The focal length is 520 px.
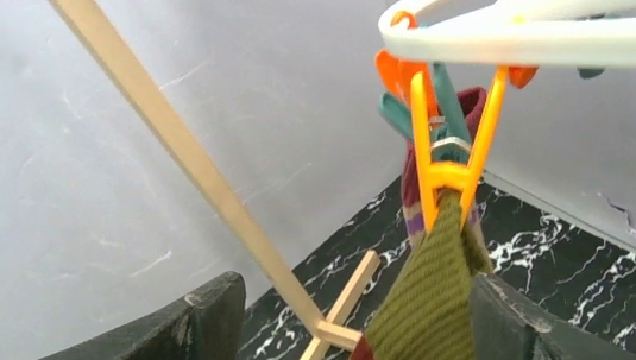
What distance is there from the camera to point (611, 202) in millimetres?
597

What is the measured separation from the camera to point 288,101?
72.4cm

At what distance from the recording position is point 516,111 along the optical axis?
650 millimetres

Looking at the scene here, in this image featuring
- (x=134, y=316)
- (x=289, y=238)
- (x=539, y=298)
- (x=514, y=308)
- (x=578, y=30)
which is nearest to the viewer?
(x=514, y=308)

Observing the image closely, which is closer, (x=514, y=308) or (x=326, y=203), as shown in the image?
(x=514, y=308)

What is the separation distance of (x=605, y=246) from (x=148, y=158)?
574 millimetres

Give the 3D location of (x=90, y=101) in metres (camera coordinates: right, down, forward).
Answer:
(-0.244, -0.084, 0.602)

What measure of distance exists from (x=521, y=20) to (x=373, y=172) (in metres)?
0.679

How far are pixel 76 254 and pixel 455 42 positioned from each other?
23.62 inches

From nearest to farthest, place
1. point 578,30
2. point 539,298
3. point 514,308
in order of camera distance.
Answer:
point 514,308, point 578,30, point 539,298

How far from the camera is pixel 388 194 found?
32.60 inches

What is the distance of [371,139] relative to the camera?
0.823 meters

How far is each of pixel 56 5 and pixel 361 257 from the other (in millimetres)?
501

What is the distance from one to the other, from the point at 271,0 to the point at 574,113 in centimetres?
38.9

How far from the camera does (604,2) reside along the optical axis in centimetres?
15.6

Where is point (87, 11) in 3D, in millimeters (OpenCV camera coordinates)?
(-159, -117, 392)

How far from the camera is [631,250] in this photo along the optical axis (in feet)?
1.907

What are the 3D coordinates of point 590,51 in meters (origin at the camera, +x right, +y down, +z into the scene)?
(0.076, -0.036, 0.138)

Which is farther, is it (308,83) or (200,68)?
(308,83)

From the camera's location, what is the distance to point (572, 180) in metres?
0.634

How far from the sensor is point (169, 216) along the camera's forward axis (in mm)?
695

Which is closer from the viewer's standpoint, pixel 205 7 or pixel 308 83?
pixel 205 7

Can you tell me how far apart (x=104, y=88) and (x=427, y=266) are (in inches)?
20.86
